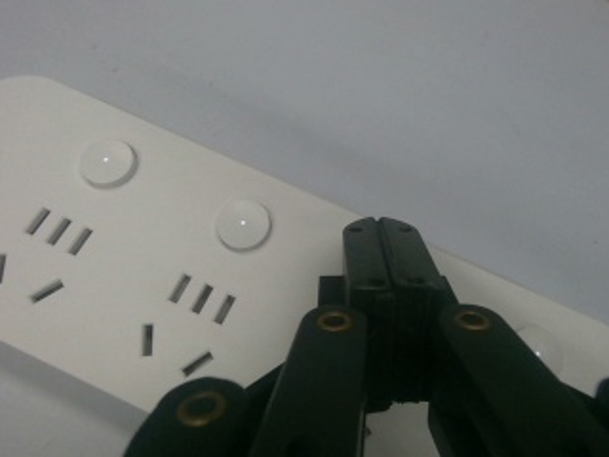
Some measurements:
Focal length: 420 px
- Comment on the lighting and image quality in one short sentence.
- The lighting is dim and the image looks slightly soft and grainy.
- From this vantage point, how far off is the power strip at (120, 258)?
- Approximately 10.8 cm.
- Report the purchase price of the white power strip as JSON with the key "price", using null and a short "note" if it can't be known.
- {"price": null, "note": "The photo can't show what it cost."}
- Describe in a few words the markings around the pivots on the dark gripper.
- brass-coloured rings
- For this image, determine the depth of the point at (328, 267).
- Approximately 10.8 cm.
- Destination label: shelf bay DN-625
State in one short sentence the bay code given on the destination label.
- The bay code is DN-625.
